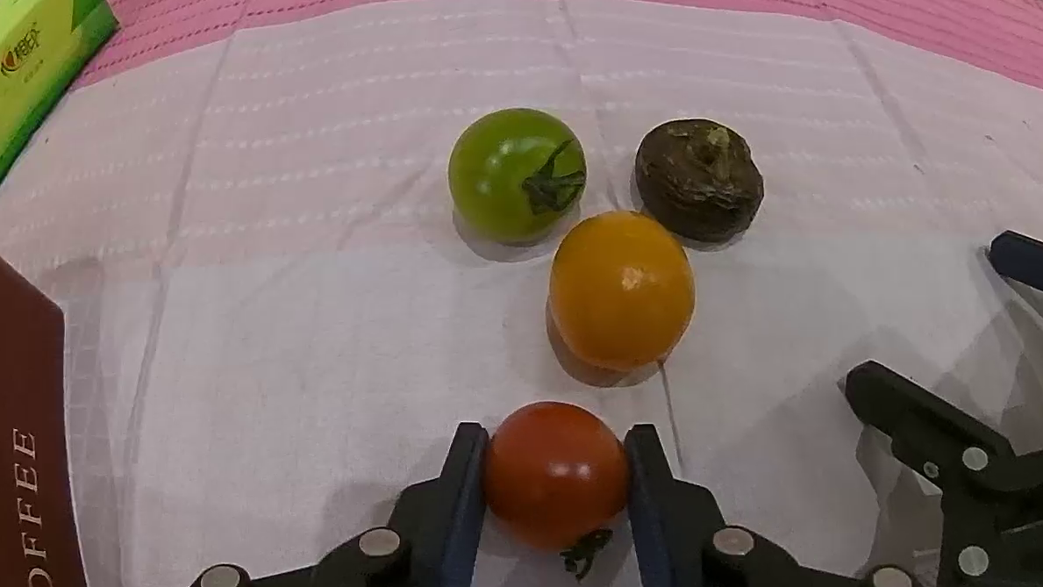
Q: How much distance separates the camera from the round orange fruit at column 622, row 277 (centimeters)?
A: 11.8
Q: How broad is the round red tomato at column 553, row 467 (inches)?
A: 1.2
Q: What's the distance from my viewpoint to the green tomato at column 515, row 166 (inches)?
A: 5.2
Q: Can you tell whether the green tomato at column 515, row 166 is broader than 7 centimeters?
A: No
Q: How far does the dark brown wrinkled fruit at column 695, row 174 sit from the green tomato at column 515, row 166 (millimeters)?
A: 51
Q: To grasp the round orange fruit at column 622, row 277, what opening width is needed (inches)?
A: 1.3
